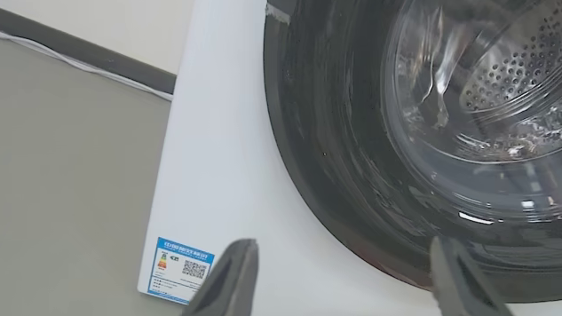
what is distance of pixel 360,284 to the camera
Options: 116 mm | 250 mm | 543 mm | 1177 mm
543 mm

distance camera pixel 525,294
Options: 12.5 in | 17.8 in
17.8 in

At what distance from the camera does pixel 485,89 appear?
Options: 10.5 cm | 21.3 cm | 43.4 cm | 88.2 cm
43.4 cm

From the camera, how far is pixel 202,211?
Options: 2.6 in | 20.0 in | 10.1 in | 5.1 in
20.0 in

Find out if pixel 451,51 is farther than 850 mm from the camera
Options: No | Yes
No

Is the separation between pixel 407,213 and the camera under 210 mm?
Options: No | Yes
No

